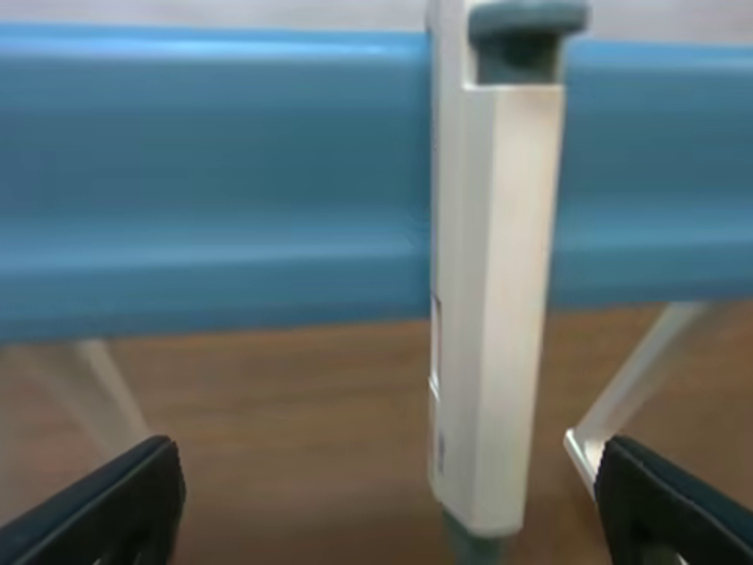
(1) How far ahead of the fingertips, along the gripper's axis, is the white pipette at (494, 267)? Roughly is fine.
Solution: 1 inch.
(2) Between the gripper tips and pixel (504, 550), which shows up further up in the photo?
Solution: In the photo, the gripper tips appear further up.
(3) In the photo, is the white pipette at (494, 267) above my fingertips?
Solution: Yes.
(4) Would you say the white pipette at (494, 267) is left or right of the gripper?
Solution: Right.
